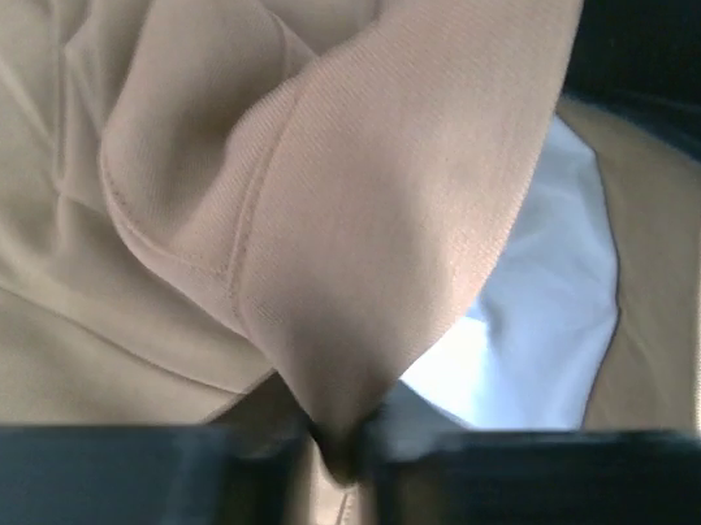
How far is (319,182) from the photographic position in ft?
0.32

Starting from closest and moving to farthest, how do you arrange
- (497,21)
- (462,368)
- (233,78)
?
1. (497,21)
2. (233,78)
3. (462,368)

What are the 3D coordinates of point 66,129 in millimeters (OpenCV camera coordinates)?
(-84, -39, 149)

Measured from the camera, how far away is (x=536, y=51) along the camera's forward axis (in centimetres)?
8.5

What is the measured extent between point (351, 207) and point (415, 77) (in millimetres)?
26

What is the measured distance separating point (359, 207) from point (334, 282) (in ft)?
0.05

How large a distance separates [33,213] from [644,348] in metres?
0.23

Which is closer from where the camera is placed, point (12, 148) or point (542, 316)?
point (12, 148)

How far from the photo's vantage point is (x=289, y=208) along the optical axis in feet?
0.32

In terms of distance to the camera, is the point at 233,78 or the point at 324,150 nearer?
the point at 324,150

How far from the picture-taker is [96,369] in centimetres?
16.1

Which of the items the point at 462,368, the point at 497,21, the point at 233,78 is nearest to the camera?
the point at 497,21

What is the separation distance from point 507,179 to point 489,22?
0.03 metres

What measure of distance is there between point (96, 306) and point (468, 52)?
135mm

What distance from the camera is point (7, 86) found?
0.486 feet

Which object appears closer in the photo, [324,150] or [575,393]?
[324,150]

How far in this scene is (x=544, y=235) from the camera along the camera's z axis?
0.19m

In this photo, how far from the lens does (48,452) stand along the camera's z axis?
0.03m

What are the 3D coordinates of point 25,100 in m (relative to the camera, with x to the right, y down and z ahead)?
(-0.096, -0.048, 0.149)

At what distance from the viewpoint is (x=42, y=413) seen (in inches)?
5.92

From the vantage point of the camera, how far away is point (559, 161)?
19.5 centimetres

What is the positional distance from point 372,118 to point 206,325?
0.332ft

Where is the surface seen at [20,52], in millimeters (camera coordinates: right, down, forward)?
(-96, -61, 147)
